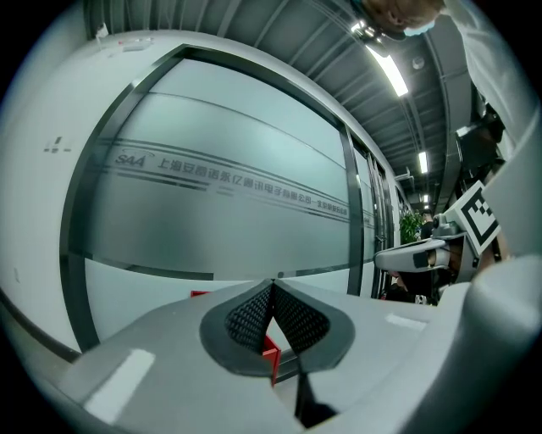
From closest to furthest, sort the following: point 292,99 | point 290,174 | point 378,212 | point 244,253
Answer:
1. point 244,253
2. point 290,174
3. point 292,99
4. point 378,212

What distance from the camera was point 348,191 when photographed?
1.256 metres

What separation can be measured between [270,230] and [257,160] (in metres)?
0.447

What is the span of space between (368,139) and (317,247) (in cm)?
266.2

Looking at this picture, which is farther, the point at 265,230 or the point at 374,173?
the point at 374,173

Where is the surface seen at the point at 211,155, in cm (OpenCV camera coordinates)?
(-33.0, -33.6, 62.6)

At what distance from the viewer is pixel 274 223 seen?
0.770 meters

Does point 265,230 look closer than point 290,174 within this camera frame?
Yes

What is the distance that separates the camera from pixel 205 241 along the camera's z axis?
57.3 centimetres

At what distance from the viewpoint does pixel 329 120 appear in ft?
4.333

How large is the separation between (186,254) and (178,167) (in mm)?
436

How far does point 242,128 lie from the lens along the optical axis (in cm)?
73.3

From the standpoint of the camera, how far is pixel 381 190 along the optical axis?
1772 mm

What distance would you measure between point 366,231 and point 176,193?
74.30 inches

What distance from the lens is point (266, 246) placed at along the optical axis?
72.6 centimetres

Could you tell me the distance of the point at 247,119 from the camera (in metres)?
0.760

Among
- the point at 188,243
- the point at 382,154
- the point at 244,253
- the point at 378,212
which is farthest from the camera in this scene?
the point at 382,154

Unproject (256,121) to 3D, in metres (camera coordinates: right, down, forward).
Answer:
(-0.108, -0.681, 0.789)

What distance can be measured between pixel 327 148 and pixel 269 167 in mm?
798

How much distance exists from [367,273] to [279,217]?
151.0 cm

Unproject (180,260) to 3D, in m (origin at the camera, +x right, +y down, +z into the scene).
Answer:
(-0.423, 0.208, 0.506)

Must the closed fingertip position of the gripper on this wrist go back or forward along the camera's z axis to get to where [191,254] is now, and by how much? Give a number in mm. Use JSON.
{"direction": "forward", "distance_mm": 425}

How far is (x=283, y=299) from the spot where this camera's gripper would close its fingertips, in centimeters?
2.5

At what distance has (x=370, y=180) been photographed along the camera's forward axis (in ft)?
5.523

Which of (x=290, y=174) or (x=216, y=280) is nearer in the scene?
(x=216, y=280)

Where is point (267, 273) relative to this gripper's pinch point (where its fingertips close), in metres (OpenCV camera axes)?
(-0.031, 0.282, 0.599)

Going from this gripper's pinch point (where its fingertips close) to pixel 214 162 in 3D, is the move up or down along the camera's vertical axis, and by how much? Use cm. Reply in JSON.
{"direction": "up", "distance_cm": 34.9}
